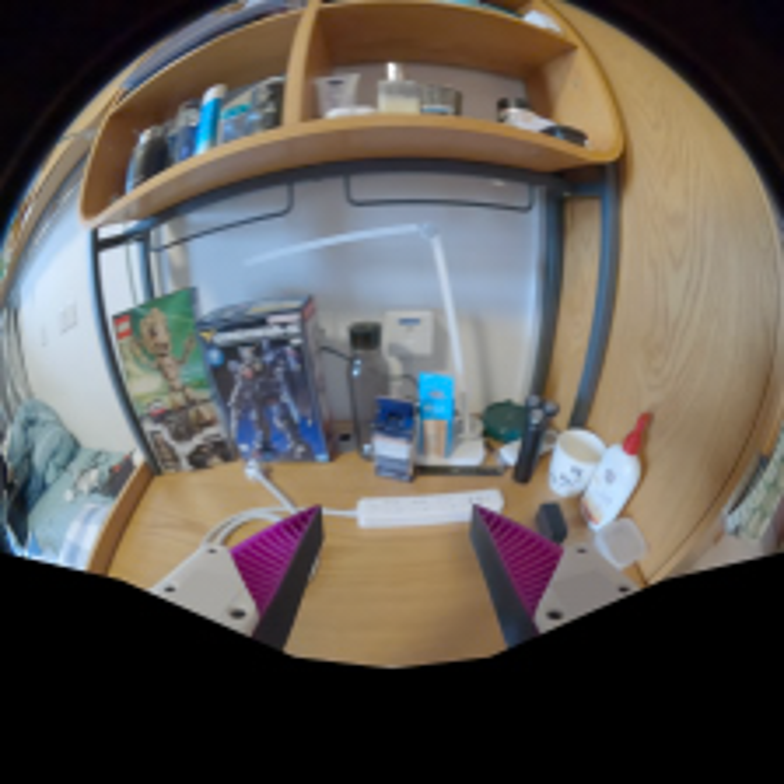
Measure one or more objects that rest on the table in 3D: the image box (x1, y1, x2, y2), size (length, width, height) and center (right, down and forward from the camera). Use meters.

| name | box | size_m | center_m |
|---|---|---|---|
| white power strip | [357, 490, 504, 528] | [0.221, 0.039, 0.028] | [0.062, 0.186, 0.443] |

